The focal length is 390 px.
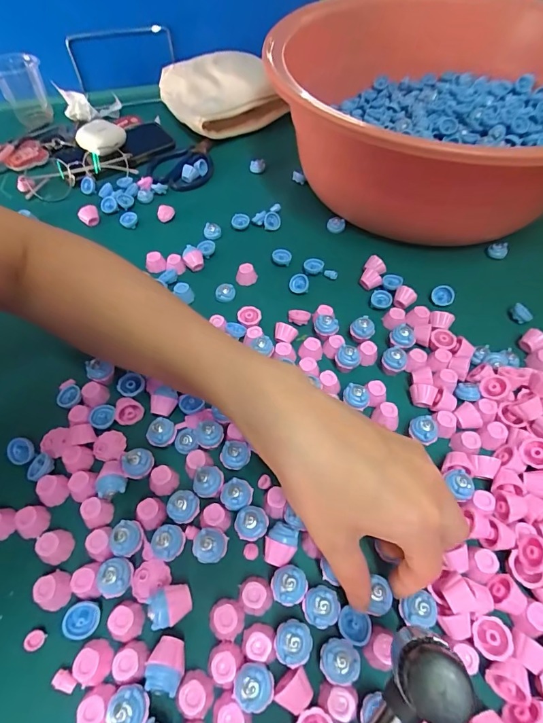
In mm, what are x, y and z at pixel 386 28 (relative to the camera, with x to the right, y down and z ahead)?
(166, -484, 562)

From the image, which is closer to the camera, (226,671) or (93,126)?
(226,671)

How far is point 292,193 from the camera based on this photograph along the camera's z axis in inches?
18.59

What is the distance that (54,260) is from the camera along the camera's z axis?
244mm

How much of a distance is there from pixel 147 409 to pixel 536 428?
291mm

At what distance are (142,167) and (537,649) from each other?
57.2 centimetres

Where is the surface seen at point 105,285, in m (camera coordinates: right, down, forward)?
(-0.102, -0.047, 0.237)

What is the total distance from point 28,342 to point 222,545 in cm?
23.7

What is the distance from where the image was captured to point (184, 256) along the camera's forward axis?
15.12 inches

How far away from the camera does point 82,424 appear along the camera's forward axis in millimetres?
282

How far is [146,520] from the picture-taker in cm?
25.1

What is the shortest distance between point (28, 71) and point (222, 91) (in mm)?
272

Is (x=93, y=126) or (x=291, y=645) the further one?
(x=93, y=126)

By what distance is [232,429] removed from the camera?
0.285 m

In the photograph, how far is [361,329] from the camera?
0.327 metres

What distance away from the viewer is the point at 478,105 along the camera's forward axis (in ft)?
1.532

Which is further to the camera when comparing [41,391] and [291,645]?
[41,391]

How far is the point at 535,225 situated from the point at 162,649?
52.0 centimetres

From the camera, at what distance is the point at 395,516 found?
17.4 cm

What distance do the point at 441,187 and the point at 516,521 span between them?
0.257 metres

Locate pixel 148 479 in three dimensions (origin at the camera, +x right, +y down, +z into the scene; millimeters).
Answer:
(-87, 83, 273)

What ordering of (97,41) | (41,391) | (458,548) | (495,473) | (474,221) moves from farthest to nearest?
(97,41) > (474,221) > (41,391) > (495,473) > (458,548)

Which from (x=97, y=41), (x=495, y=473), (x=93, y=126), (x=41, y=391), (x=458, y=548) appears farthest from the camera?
(x=97, y=41)
